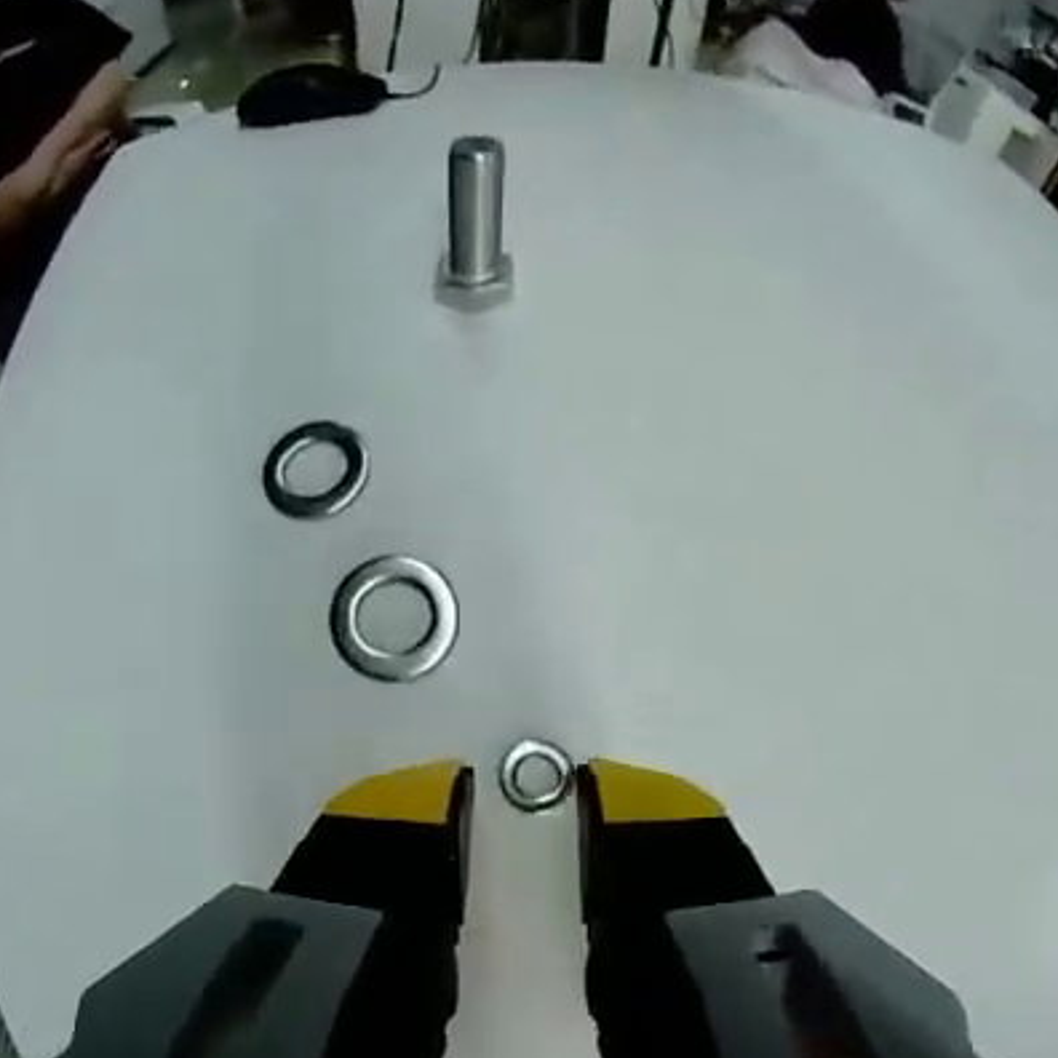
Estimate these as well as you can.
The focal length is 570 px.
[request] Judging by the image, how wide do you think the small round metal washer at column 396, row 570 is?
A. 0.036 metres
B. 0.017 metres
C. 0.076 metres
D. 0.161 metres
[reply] A
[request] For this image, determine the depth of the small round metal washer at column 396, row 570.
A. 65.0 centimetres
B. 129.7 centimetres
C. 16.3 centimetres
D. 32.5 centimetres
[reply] C
